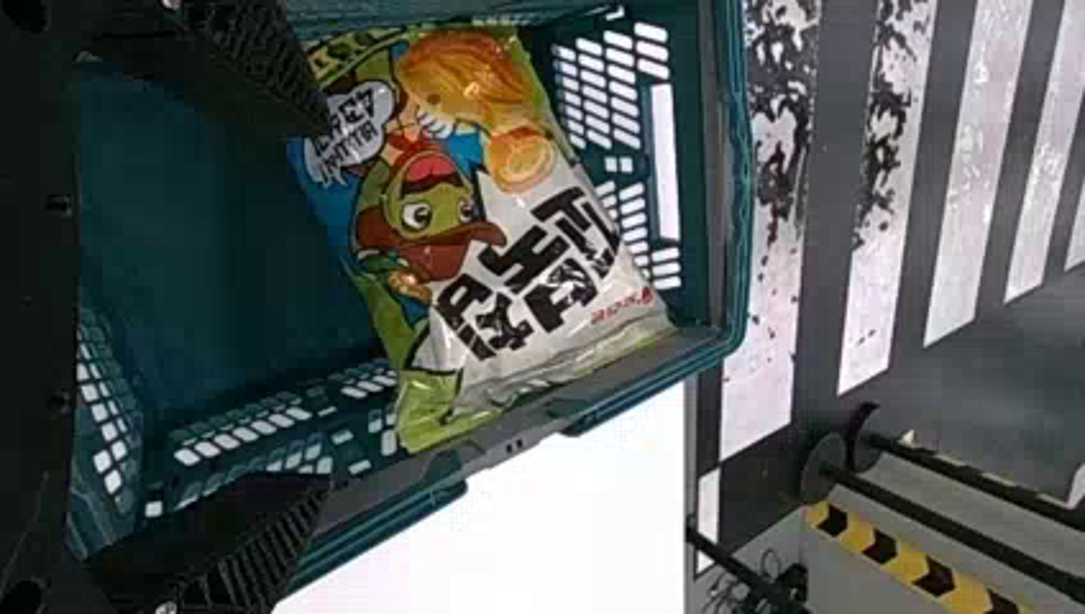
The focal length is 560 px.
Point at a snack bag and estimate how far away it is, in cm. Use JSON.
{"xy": [507, 290], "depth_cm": 26.1}
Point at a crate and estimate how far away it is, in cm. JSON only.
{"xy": [239, 377], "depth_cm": 31.7}
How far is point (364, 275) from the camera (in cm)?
26.5
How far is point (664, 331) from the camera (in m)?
0.315
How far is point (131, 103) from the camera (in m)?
0.268
